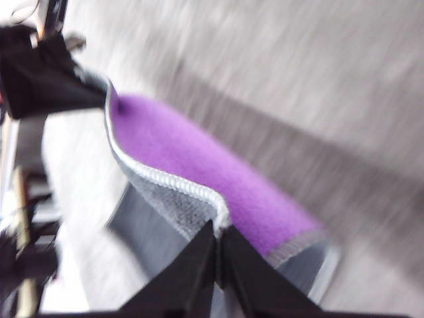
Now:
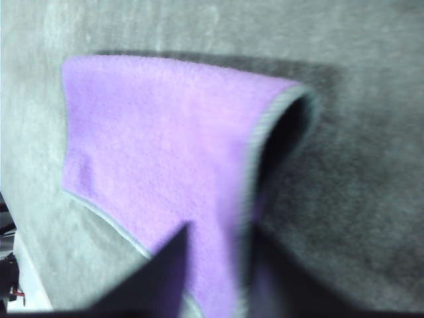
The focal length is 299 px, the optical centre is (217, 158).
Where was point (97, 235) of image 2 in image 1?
[128, 282]
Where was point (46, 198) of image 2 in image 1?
[90, 220]
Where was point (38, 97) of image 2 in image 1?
[94, 128]
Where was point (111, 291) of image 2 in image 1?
on the gripper
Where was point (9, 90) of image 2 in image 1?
hidden
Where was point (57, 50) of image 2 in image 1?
hidden
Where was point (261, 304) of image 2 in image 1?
on the gripper
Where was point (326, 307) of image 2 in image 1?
on the gripper
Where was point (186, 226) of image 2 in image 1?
on the gripper
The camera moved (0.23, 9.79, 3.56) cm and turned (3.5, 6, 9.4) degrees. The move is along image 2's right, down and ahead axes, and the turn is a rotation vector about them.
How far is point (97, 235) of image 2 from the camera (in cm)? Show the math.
Same point in image 1: (128, 282)
Lens distortion: small
Corrected for the turn = (128, 282) rotated by (-3.5, -6, -9.4) degrees = (114, 325)
Parallax in y = 325 − 235 = 90 px
Pixels from centre = 325 − 158 = 167 px
Depth = (focal length × move down − pixels from centre × move ahead) ÷ parallax = (299 × 9.79 − 167 × 3.56) ÷ 90 = (2927.21 − 594.52) ÷ 90 = 2332.69 ÷ 90 = 25.9 cm
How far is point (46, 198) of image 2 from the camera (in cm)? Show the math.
Same point in image 1: (90, 220)
Lens distortion: small
Corrected for the turn = (90, 220) rotated by (-3.5, -6, -9.4) degrees = (63, 267)
Parallax in y = 267 − 198 = 69 px
Pixels from centre = 267 − 158 = 109 px
Depth = (focal length × move down − pixels from centre × move ahead) ÷ parallax = (299 × 9.79 − 109 × 3.56) ÷ 69 = (2927.21 − 388.04) ÷ 69 = 2539.17 ÷ 69 = 36.8 cm
